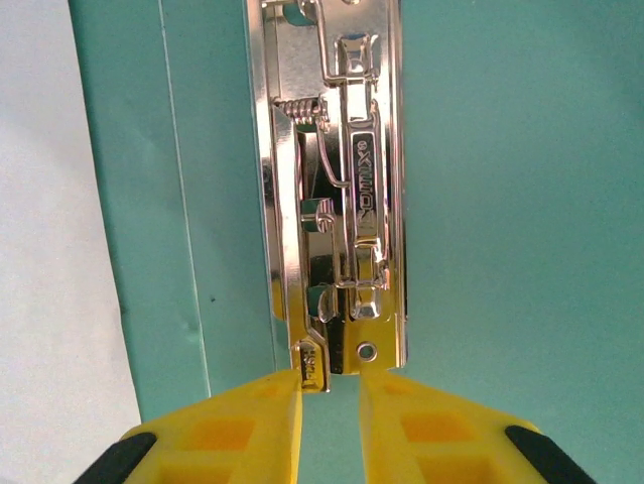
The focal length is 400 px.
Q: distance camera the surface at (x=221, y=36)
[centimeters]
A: 9
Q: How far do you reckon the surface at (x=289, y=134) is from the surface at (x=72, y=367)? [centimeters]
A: 9
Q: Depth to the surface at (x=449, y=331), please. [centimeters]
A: 11
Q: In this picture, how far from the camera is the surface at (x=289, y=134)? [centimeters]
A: 9
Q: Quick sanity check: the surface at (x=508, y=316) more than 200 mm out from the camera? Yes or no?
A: no
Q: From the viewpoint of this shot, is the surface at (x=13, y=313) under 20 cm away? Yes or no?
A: yes
